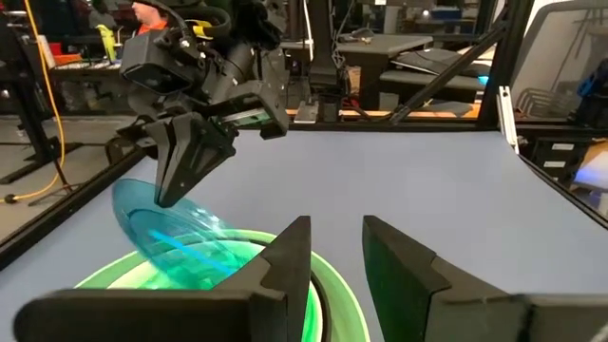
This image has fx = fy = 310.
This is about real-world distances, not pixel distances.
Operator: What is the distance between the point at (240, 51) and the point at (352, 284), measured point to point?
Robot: Looks like 27.2 cm.
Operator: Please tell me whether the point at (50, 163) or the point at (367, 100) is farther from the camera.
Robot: The point at (50, 163), it's more distant.
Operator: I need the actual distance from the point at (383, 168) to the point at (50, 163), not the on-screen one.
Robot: Best guess: 255.3 cm.
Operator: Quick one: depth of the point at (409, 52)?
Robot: The depth is 106.2 cm.
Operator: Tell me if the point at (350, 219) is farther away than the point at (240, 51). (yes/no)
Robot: yes
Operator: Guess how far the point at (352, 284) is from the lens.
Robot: The point at (352, 284) sits about 31.7 cm away.
